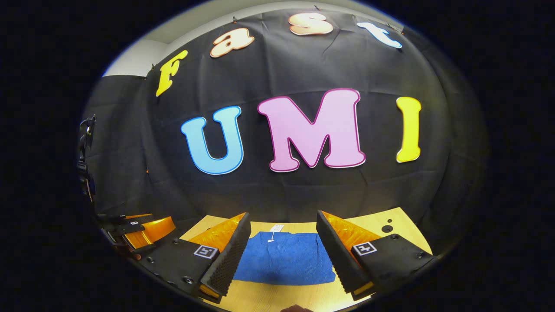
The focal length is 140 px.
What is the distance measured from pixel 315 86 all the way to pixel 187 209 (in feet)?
3.430

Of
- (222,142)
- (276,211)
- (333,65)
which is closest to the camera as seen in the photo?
(333,65)

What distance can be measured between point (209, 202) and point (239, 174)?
0.315 metres

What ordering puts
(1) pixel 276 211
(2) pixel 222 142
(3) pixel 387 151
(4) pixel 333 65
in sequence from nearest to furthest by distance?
(4) pixel 333 65, (3) pixel 387 151, (2) pixel 222 142, (1) pixel 276 211

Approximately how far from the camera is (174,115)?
53.7cm

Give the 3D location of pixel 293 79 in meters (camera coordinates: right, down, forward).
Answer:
(0.051, -0.319, 0.413)

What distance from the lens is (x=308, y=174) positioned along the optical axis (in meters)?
0.507

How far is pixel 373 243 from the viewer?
0.193 feet

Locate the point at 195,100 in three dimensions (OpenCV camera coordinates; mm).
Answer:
(-388, -309, 501)

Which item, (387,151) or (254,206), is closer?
(387,151)

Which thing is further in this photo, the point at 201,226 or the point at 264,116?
the point at 201,226

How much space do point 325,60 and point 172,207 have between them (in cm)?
122.2

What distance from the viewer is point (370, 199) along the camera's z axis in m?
0.495

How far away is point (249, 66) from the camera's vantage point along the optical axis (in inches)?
16.83

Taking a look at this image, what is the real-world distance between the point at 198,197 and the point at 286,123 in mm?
662

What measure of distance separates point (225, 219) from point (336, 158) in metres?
0.685

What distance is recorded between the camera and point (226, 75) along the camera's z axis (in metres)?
0.451

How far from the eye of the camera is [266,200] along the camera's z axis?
59.1 cm

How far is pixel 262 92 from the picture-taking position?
17.74 inches

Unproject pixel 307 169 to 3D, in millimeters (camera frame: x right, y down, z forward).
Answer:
(103, 42, 501)

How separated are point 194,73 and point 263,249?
3.187 ft

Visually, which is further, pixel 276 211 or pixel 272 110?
pixel 276 211

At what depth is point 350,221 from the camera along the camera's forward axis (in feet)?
1.750
